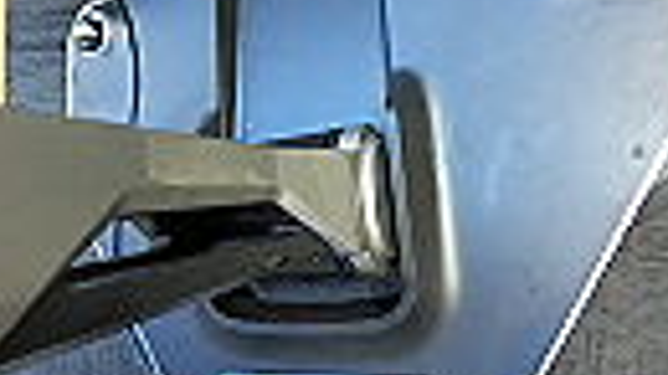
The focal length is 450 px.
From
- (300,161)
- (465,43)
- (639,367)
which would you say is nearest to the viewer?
(300,161)

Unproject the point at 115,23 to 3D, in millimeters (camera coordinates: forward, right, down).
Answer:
(557, -270, -203)

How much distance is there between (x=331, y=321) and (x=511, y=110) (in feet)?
0.799

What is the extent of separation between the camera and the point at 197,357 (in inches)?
18.59

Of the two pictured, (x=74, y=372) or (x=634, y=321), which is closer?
(x=634, y=321)

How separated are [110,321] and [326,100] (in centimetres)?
36.1

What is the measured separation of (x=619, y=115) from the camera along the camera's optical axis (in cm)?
36.0

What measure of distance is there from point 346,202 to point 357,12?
0.261 metres

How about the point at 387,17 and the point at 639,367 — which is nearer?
the point at 387,17

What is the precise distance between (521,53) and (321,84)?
199mm

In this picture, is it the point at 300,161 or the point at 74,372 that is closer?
the point at 300,161

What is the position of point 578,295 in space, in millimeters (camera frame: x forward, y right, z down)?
(354, 193, 86)

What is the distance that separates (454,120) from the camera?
1.327ft

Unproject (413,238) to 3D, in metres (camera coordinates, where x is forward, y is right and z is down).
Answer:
(0.400, 0.071, 0.046)

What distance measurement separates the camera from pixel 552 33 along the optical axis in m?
0.385

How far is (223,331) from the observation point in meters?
0.462

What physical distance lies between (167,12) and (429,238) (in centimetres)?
40.6

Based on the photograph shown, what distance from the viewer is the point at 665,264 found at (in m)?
0.603

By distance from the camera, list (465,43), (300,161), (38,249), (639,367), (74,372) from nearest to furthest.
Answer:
(38,249)
(300,161)
(465,43)
(639,367)
(74,372)

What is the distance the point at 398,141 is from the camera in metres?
0.386

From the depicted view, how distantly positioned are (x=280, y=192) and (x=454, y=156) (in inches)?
7.70

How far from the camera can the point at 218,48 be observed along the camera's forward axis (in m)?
0.510

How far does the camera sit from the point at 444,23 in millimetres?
419
